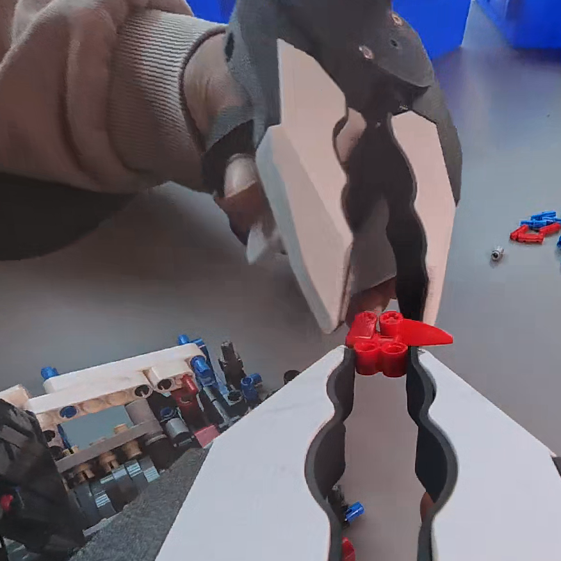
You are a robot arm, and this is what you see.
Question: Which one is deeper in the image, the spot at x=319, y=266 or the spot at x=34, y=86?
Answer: The spot at x=34, y=86

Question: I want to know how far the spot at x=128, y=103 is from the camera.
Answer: 0.305 metres

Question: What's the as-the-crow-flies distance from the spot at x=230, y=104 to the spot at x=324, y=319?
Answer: 0.123 metres

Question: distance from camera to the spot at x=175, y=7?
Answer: 0.321 metres

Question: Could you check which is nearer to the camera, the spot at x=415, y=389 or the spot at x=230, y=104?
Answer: The spot at x=415, y=389

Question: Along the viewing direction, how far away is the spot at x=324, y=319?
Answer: 0.154 metres

